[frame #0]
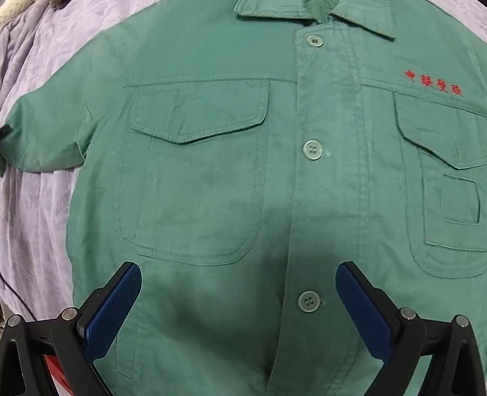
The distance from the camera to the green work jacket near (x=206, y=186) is 17.6 cm.
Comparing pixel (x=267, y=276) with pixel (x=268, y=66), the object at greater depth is pixel (x=268, y=66).
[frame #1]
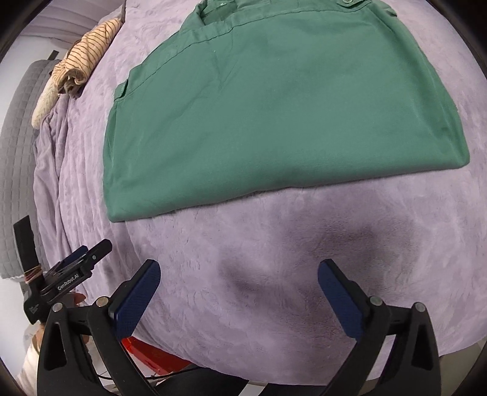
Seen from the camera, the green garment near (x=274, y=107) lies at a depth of 14.8 cm.
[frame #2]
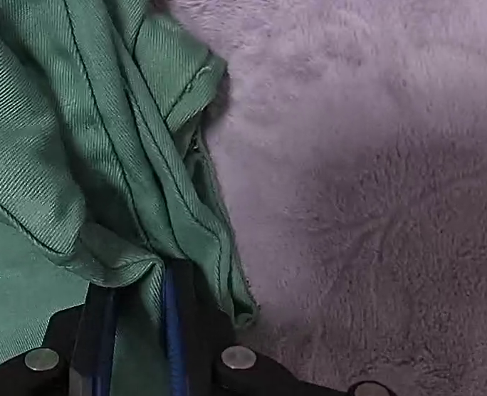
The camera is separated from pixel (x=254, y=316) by 12.2 cm.
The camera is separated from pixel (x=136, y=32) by 9.9 cm.
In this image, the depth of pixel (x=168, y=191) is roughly 10.8 cm.
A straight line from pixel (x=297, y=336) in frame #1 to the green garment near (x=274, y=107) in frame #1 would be 21.9 cm long.
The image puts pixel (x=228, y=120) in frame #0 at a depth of 17.8 cm.
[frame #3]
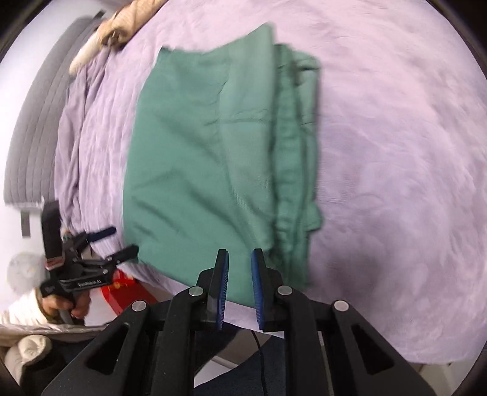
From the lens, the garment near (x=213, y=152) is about 16.8 cm away.
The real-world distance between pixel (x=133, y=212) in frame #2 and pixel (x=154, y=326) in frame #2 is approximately 3.2 cm.
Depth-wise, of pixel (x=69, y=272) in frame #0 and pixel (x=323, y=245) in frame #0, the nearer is pixel (x=323, y=245) in frame #0.
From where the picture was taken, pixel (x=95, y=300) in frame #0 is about 7.3 cm away.
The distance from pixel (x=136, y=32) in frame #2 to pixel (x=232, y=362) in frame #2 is 7.8 cm.
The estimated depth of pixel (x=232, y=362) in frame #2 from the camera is 7.8 cm.
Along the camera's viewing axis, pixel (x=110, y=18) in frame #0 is 23.9 cm out.
